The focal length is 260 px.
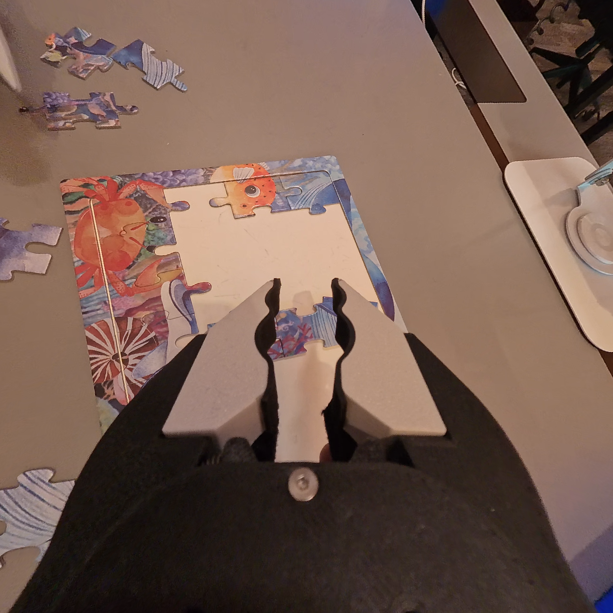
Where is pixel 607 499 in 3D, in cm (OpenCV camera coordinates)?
(24.7, 15.9, 21.1)

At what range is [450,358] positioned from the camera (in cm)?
21.4

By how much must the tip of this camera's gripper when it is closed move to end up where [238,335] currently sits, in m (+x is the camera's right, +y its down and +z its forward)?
(-0.025, 0.025, -0.061)

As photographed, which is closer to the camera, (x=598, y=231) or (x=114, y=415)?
(x=114, y=415)

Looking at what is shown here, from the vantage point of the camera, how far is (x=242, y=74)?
24.7 centimetres

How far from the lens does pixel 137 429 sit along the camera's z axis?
6.2 centimetres

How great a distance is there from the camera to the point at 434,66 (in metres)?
0.32

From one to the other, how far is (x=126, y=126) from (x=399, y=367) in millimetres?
267

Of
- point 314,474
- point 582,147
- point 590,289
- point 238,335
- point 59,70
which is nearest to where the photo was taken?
point 314,474

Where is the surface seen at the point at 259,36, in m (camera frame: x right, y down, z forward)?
(-0.049, -0.279, 0.266)

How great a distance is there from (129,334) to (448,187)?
316mm

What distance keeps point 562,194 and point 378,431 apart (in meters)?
0.41

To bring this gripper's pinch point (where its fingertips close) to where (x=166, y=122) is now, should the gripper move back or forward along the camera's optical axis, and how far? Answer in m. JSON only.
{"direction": "forward", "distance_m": 0.062}

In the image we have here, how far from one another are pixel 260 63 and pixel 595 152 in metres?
2.75

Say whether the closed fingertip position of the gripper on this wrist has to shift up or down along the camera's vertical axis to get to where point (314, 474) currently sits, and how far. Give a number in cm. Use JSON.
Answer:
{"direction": "down", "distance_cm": 4.9}

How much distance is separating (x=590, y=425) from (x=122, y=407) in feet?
1.22

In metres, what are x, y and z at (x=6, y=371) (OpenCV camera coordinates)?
(-0.170, 0.037, 0.146)

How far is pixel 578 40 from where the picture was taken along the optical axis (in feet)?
7.15

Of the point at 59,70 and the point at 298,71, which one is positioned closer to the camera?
the point at 59,70

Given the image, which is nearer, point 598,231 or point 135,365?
point 135,365

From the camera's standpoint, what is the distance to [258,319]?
10.0 cm

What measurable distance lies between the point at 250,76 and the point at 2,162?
211mm

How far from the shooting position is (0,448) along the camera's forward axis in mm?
136

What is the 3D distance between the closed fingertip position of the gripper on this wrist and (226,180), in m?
0.13

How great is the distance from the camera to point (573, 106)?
134.2cm

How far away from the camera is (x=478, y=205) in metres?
0.27

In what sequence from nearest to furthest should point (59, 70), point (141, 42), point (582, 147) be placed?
1. point (59, 70)
2. point (141, 42)
3. point (582, 147)
